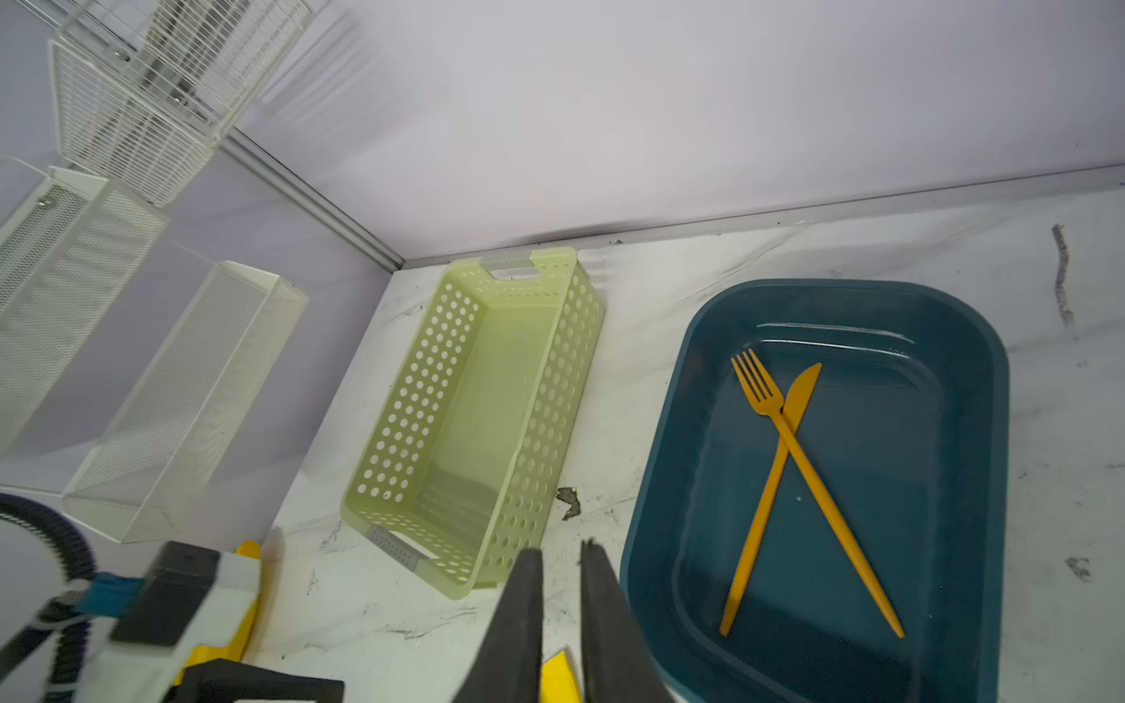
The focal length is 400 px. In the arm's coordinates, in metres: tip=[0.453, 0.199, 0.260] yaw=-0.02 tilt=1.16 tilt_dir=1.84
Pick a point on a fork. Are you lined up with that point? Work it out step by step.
Fork: at (763, 393)
Where the gripper would land if it went straight down: (745, 606)
Offset right in the picture: about 0.048 m
Offset up in the picture: about 0.128 m
Picture right, in the arm's axes = (cos(yaw), sin(yaw)) = (cos(-0.02), sin(-0.02)) = (1.000, -0.020)
Picture up, in the arm's axes = (-sin(yaw), cos(yaw)) = (0.020, 1.000)
Move = offset right * picture right + offset up * picture up = 0.048 * (1.000, -0.020) + 0.128 * (0.020, 1.000) = (0.051, 0.127) m
New position = tip + move = (0.453, 0.199) + (0.051, 0.127) = (0.504, 0.326) m
Distance to move = sqrt(0.051^2 + 0.127^2) = 0.137 m
Lined up (within 0.02 m)? 0.137 >= 0.02, so no
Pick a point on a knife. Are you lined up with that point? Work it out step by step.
Knife: at (803, 386)
Where the gripper would land if it went straight down: (745, 606)
Offset right in the picture: about 0.074 m
Offset up in the picture: about 0.127 m
Picture right, in the arm's axes = (cos(yaw), sin(yaw)) = (cos(-0.02), sin(-0.02)) = (1.000, -0.020)
Picture up, in the arm's axes = (-sin(yaw), cos(yaw)) = (0.020, 1.000)
Move = offset right * picture right + offset up * picture up = 0.074 * (1.000, -0.020) + 0.127 * (0.020, 1.000) = (0.077, 0.126) m
New position = tip + move = (0.453, 0.199) + (0.077, 0.126) = (0.530, 0.325) m
Distance to move = sqrt(0.077^2 + 0.126^2) = 0.148 m
Lined up (within 0.02 m)? 0.148 >= 0.02, so no
